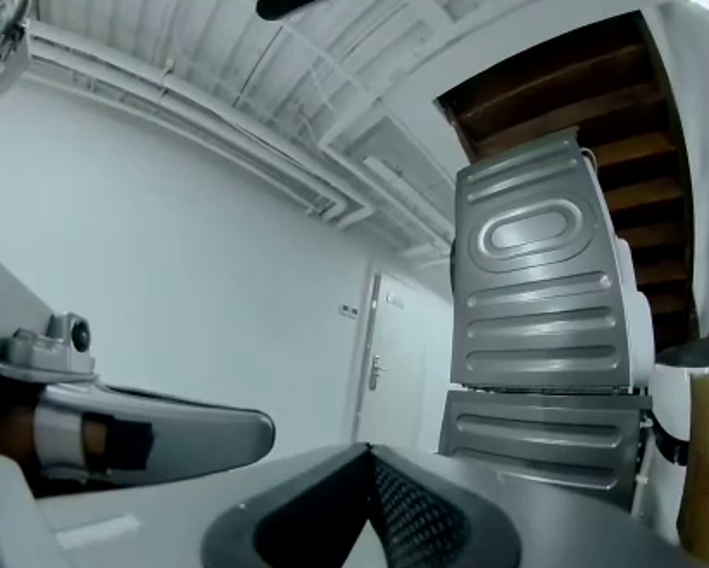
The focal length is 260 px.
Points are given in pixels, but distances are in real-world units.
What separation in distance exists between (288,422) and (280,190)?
1821 mm

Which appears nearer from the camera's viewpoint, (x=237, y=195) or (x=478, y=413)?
(x=478, y=413)

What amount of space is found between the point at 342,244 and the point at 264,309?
0.967 m

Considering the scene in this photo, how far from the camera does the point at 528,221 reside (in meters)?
0.663

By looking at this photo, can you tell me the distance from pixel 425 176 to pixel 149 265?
209.8 centimetres

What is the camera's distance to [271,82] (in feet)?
4.890

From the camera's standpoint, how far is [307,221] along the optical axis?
2.204 metres

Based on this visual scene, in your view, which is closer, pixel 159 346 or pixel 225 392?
pixel 159 346

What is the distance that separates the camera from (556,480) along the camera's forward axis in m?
0.375

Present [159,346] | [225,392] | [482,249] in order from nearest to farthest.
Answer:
[482,249]
[159,346]
[225,392]

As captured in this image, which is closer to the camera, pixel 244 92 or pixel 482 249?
pixel 482 249

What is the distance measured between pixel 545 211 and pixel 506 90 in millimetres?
1030

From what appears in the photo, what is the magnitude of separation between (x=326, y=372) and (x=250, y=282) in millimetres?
934

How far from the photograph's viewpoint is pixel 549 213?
0.621 m

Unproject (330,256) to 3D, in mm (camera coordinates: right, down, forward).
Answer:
(-213, -246, 2294)

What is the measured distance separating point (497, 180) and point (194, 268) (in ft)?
5.606

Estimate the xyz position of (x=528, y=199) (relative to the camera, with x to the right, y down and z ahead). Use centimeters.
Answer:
(52.1, -26.9, 68.2)

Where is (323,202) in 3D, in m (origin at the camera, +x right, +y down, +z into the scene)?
(-0.264, -0.689, 2.179)

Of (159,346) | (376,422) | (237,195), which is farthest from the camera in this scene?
(376,422)

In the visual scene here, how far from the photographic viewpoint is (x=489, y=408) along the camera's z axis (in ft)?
1.862

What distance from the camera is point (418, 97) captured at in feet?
4.171

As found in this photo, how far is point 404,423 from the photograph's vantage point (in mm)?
2472

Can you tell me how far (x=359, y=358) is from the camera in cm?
229.5
